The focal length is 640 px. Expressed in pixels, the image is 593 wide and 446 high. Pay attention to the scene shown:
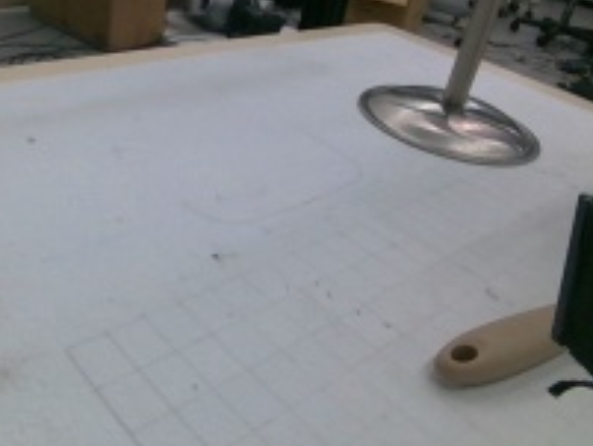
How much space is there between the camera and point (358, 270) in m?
0.354

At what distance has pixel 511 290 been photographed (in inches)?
14.64

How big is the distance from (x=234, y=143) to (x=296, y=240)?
11.7 cm

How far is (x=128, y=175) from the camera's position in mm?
380

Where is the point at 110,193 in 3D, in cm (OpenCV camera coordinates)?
(-10.7, -1.7, 35.9)

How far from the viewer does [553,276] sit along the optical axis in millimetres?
397

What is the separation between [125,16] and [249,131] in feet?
6.632

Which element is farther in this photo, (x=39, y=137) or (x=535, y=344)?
(x=39, y=137)

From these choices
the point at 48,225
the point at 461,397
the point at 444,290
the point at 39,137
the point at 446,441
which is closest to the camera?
the point at 446,441

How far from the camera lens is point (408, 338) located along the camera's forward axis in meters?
0.315

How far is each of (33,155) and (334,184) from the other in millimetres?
195

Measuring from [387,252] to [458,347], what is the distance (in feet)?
0.291

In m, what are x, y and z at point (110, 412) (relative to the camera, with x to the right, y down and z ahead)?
(-0.069, 0.070, 0.235)

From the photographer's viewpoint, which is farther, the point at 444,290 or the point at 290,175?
the point at 290,175

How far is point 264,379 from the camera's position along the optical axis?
0.882 ft

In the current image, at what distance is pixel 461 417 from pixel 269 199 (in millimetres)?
168

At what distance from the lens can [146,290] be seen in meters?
0.296

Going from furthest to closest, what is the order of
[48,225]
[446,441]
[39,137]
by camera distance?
[39,137], [48,225], [446,441]

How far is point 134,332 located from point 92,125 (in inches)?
8.03

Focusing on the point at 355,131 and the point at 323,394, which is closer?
the point at 323,394

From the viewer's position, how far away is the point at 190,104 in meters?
0.490

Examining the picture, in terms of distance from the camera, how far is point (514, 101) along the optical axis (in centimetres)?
67.5

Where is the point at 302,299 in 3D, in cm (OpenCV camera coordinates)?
(0.1, 3.7, 32.0)
